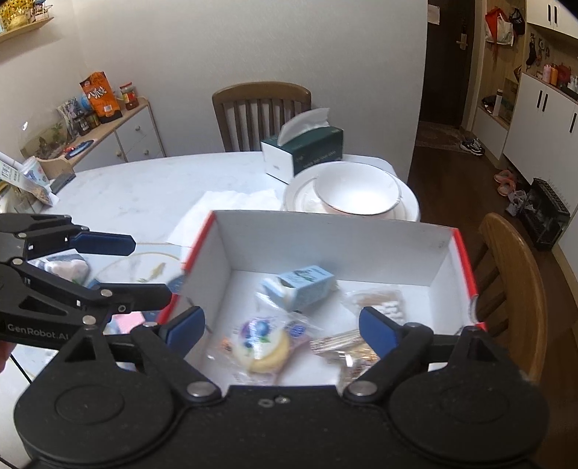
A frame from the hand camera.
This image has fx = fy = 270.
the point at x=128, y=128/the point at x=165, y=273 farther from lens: The point at x=128, y=128
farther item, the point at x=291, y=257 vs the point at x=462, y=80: The point at x=462, y=80
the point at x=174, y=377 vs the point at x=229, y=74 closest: The point at x=174, y=377
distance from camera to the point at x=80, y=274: 0.359 meters
